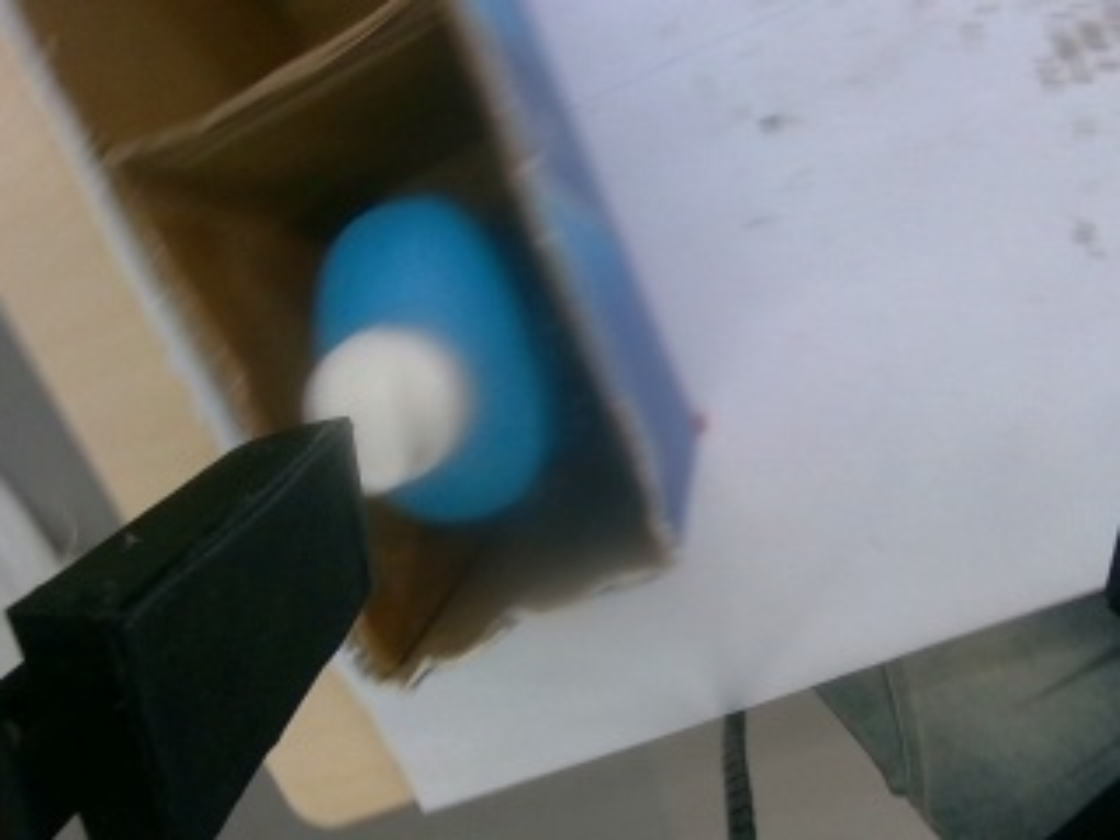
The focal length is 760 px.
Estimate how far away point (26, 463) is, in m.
1.124
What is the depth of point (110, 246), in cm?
37.1
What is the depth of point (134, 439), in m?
0.394
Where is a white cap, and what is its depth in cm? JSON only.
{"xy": [386, 383], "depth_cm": 15.3}
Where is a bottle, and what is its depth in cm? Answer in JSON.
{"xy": [432, 369], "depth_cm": 15.9}
